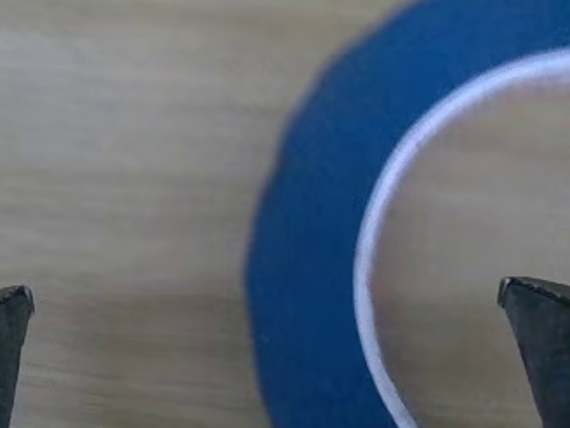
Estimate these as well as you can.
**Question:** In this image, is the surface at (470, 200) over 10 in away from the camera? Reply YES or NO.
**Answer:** NO

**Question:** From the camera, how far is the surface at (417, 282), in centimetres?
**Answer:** It's roughly 12.0 cm from the lens.

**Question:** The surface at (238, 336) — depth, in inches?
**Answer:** 4.7 in.

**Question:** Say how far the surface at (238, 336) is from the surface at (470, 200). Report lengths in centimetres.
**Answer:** approx 4.7 cm

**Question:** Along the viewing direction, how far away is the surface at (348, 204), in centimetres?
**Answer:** The depth is 11.7 cm.

